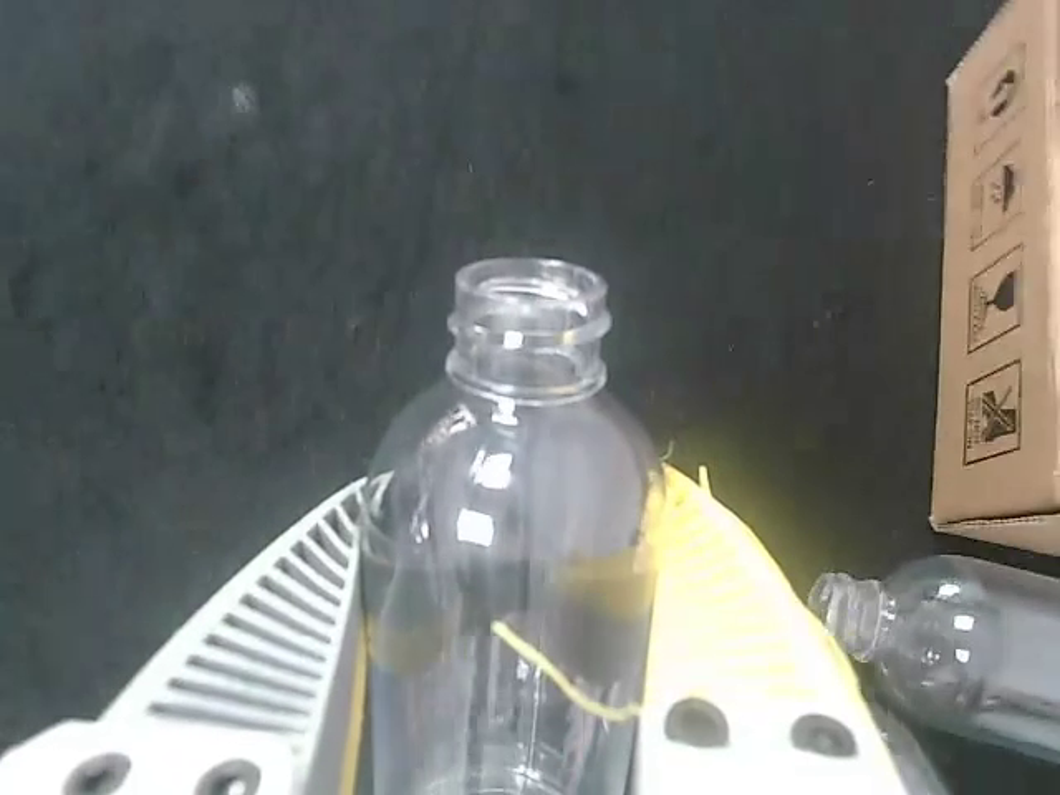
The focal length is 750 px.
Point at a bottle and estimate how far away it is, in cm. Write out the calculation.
Pixel: (954, 633)
Endpoints: (923, 721), (966, 559)
Span in pixels = sqrt((966 - 923)^2 + (721 - 559)^2) = 168 px
Real span ≈ 3.8 cm
Depth = focal length * real span / span in pixels = 750 * 3.8 / 168 = 17.0 cm
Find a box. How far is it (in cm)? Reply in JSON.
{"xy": [996, 492], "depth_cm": 17.9}
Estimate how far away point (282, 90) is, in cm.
24.1
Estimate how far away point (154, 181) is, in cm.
22.9
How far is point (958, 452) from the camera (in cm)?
19.8
